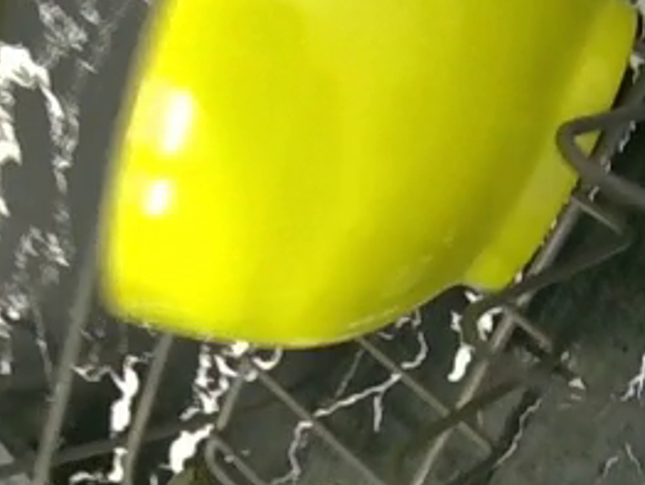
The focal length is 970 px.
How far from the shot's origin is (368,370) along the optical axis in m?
0.274

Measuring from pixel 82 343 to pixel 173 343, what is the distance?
0.173ft

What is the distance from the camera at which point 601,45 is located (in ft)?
0.490

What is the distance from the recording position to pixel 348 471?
11.23 inches

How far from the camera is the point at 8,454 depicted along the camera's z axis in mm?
416

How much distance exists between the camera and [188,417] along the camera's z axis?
32.9cm

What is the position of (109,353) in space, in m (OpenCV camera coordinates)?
(-0.079, 0.041, 0.353)

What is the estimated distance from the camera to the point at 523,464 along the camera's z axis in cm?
24.5

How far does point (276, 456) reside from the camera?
11.99 inches

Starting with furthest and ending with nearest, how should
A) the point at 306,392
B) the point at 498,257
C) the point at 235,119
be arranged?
the point at 306,392, the point at 498,257, the point at 235,119

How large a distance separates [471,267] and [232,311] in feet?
0.129

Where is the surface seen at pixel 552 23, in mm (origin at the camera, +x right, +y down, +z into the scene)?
(31, -29, 138)

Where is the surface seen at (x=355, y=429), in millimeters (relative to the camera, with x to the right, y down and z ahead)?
(10, 55, 280)

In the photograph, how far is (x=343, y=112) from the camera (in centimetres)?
12.5

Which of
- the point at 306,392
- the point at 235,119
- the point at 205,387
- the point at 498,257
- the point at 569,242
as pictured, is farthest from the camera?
the point at 205,387

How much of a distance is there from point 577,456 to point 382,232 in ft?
0.414

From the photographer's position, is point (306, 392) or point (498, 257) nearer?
point (498, 257)

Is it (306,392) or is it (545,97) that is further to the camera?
(306,392)

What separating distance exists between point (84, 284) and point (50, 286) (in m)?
0.038

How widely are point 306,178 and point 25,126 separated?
26.1cm

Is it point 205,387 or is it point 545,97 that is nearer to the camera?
point 545,97

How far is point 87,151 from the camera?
0.340 meters
